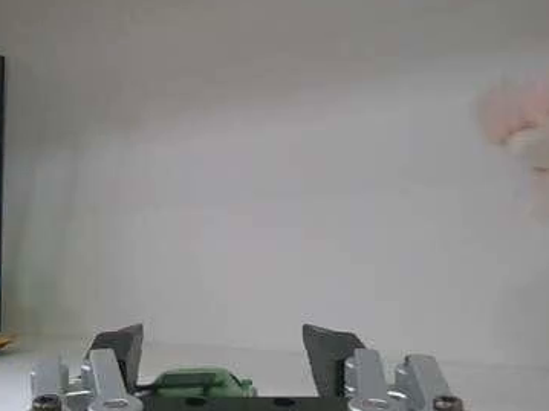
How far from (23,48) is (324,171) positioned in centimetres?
32.0

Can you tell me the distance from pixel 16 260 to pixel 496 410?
0.424 meters

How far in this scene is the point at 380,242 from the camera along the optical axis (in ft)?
1.179

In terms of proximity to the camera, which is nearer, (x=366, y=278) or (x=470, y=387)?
(x=470, y=387)

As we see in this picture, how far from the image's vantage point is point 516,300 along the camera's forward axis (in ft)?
1.064

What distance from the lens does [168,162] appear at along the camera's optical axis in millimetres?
437

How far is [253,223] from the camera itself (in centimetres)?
40.1

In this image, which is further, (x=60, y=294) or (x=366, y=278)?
(x=60, y=294)

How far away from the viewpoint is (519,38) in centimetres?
32.5

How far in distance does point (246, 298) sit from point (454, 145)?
0.162m

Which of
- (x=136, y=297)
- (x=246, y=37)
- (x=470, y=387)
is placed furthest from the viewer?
(x=136, y=297)

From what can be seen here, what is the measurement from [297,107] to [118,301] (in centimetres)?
20.8

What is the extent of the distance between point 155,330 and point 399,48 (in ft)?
0.850

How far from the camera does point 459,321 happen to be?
0.338 metres

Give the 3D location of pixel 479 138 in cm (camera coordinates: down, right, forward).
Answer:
(-3.6, 10.7, 33.4)

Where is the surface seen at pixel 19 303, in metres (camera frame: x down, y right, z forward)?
(0.090, -0.233, 0.521)

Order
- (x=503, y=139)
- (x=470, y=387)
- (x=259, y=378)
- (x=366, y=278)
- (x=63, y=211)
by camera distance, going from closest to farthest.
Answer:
(x=503, y=139)
(x=470, y=387)
(x=259, y=378)
(x=366, y=278)
(x=63, y=211)

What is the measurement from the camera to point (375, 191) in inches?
14.23

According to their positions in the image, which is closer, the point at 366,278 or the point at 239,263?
the point at 366,278

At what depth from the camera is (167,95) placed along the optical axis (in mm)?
439

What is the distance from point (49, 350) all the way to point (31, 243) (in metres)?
0.126

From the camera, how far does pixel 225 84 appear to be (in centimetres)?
41.3

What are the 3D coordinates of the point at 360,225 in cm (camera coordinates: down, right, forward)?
(1.2, 5.0, 36.5)
